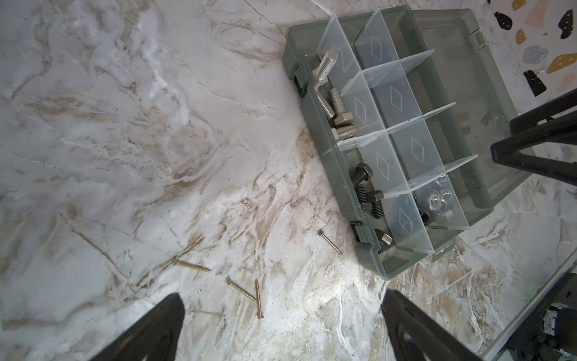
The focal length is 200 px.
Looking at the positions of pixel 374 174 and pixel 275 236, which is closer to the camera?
pixel 275 236

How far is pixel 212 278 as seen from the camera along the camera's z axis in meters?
0.229

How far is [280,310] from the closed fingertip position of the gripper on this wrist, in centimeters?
16.9

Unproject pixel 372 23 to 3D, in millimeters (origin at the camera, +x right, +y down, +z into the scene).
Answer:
(118, -211, 276)

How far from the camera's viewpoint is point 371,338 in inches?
10.39

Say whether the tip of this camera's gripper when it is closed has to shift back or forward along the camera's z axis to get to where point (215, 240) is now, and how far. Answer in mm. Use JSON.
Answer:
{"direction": "forward", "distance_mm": 141}

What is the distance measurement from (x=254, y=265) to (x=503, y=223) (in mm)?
421

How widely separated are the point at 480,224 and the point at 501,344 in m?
0.172

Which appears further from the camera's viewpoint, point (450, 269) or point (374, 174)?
point (450, 269)

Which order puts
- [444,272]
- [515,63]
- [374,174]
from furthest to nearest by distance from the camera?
[515,63] > [444,272] > [374,174]

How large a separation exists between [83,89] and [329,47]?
294 mm

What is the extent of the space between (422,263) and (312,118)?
251mm

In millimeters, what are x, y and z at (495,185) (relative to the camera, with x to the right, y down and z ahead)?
(359, -6, 347)

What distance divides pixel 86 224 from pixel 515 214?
62.5cm

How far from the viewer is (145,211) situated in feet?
0.728

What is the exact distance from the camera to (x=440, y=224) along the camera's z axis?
28.5 centimetres

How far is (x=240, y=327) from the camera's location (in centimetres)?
22.9

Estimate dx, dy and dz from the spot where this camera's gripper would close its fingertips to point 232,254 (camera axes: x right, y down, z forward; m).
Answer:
(-0.061, 0.020, 0.143)

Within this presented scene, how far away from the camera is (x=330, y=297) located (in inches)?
10.17

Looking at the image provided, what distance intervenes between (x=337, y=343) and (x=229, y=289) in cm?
14.8

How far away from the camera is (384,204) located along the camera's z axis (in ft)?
0.928

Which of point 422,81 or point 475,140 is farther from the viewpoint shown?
point 475,140

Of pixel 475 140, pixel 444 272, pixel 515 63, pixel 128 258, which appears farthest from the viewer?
pixel 515 63

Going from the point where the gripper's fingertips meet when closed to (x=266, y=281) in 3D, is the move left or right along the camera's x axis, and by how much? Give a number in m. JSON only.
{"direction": "left", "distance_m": 0.022}

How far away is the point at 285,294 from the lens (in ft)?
0.805

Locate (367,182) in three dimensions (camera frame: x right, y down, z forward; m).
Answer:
(0.116, -0.009, 0.289)

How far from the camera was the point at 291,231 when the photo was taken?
0.257 metres
